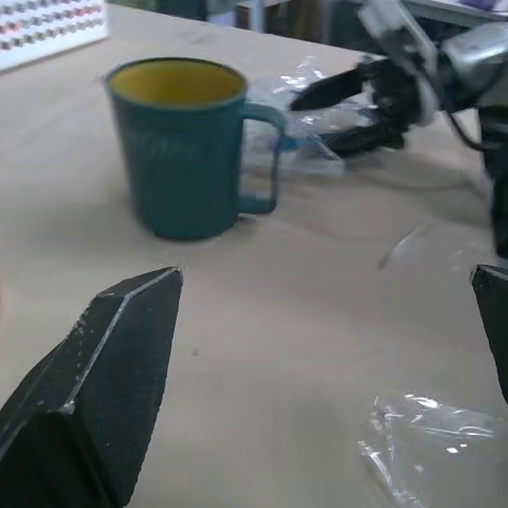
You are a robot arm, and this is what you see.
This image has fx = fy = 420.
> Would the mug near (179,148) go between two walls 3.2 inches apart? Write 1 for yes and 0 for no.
0
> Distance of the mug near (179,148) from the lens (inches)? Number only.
9.3
